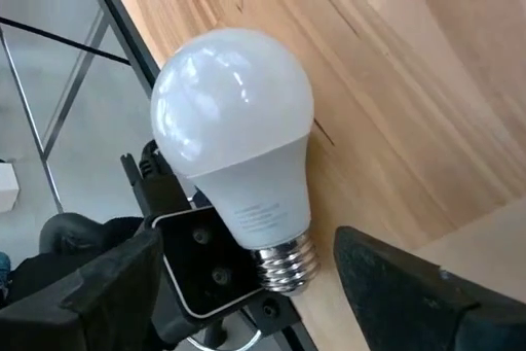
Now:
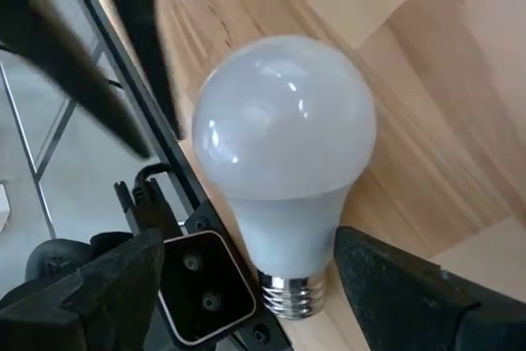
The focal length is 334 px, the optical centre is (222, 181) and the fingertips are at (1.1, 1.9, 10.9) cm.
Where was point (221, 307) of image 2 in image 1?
[230, 281]
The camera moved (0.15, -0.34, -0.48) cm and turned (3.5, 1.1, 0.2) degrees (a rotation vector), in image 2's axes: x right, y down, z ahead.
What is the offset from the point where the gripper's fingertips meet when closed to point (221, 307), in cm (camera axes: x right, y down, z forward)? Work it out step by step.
Match in image 1: (230, 281)
Lens distortion: small
Without the rotation = (230, 281) rotated by (-3.5, -1.1, -0.2) degrees = (224, 304)
Parallax in x = 224 - 221 = 3 px, too small to triangulate
Estimated depth: about 13.6 cm
Right of the camera = (x - centre x) * depth / focal length = (221 - 222) * 13.6 / 334 = 0.0 cm
Down from the camera = (y - centre y) * depth / focal length = (307 - 181) * 13.6 / 334 = 5.1 cm
From the fingertips = (right, down, depth) - fingertips = (0.0, 5.1, 13.6) - (1.1, 1.9, 10.9) = (-1.1, 3.2, 2.7) cm
Would closing now pinch that exact spot? no
